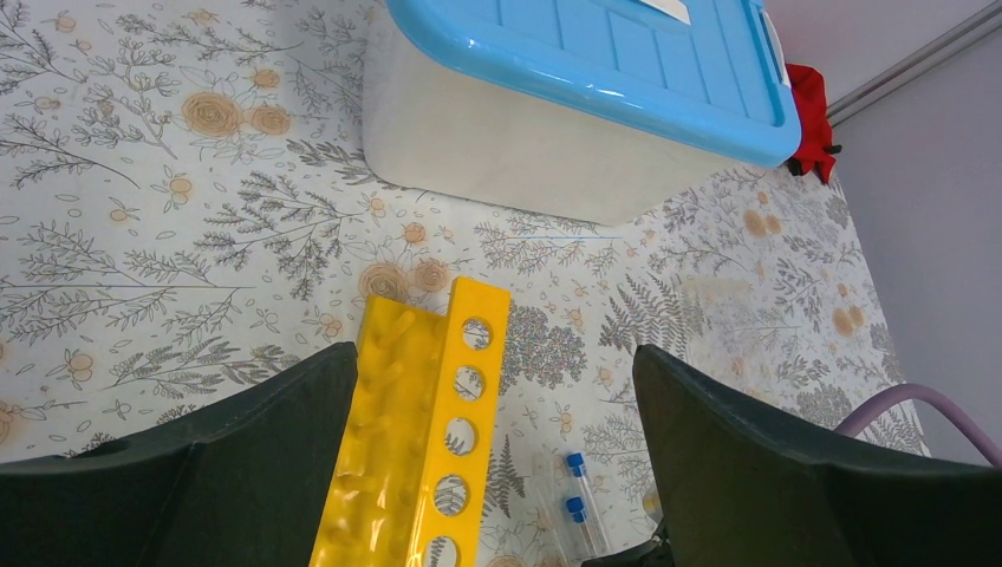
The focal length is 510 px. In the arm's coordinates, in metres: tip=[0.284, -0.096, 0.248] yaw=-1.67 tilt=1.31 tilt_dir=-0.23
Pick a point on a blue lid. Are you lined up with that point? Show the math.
Blue lid: at (672, 77)
Going straight down, the gripper lands at: (344, 441)
Error right in the picture ≈ 0.157 m
Error up in the picture ≈ 0.230 m
Picture right, in the arm's axes = (cos(yaw), sin(yaw)) = (cos(-1.67), sin(-1.67)) = (-0.099, -0.995)
Picture up, in the arm's axes = (-sin(yaw), cos(yaw)) = (0.995, -0.099)
Move = error right × picture right + error up × picture up = 0.157 × (-0.099, -0.995) + 0.230 × (0.995, -0.099) = (0.213, -0.179) m
Goal = tip + move = (0.284, -0.096) + (0.213, -0.179) = (0.497, -0.275) m
Length of the move = √(0.213² + (-0.179)²) = 0.278 m
Lined up (within 0.02 m)? 0.278 ≥ 0.02, so no
